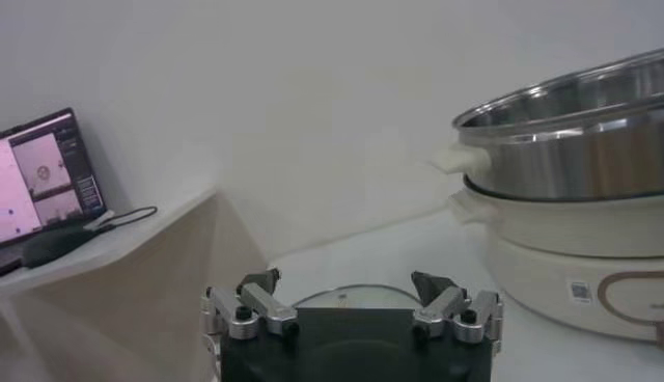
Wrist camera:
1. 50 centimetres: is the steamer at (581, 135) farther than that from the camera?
No.
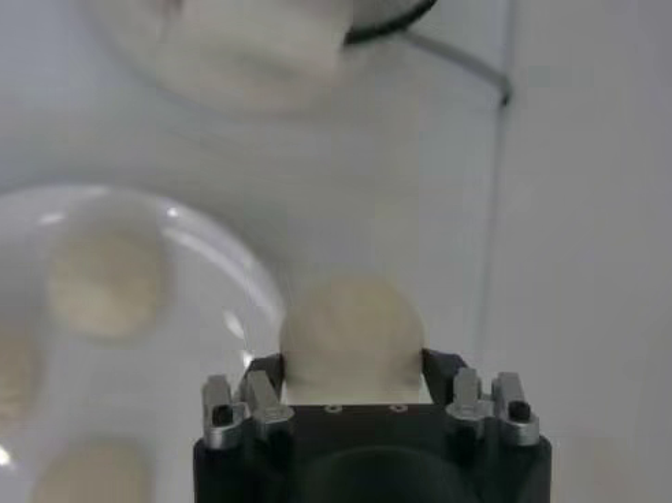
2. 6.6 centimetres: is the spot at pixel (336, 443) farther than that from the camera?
Yes.
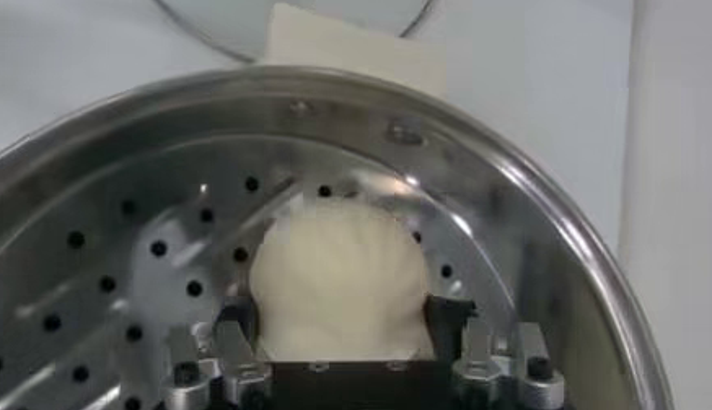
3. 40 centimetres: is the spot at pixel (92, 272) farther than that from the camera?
No.
